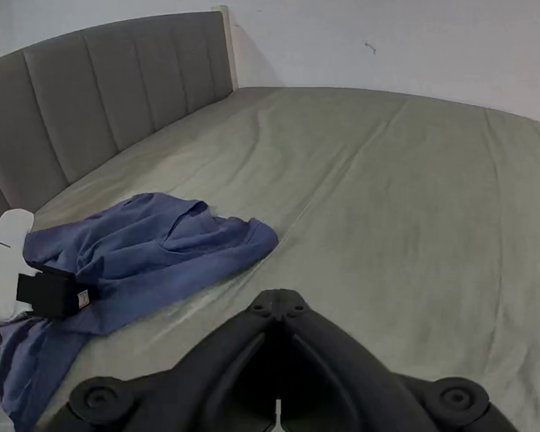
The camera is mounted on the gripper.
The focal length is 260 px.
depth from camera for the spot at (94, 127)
53.0 centimetres
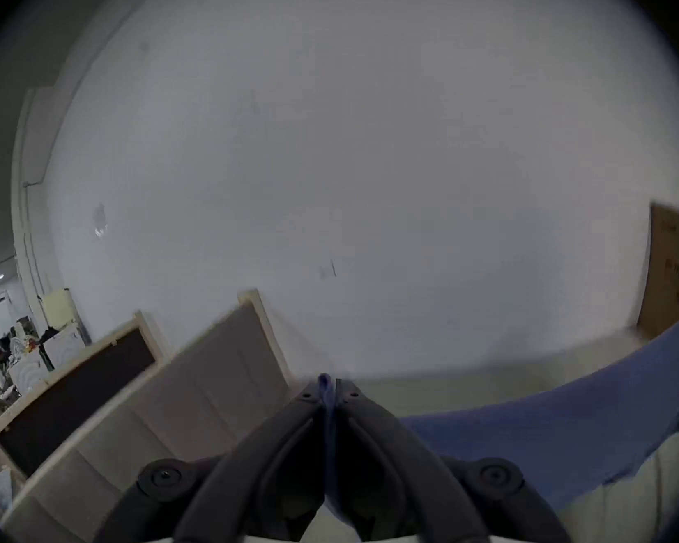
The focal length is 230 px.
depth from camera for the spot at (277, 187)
61.0 centimetres
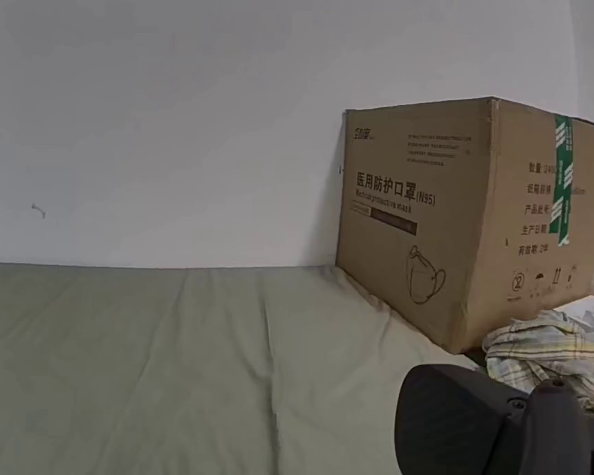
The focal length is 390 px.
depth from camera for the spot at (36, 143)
88.8 centimetres
